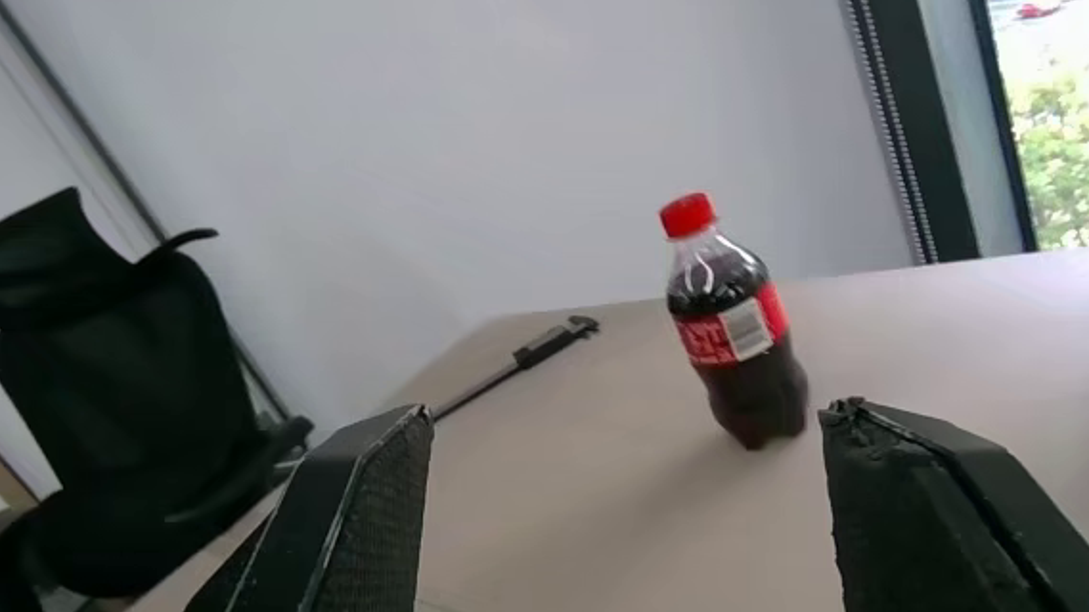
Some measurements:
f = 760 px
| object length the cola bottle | 15 cm. |
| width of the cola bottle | 6 cm. |
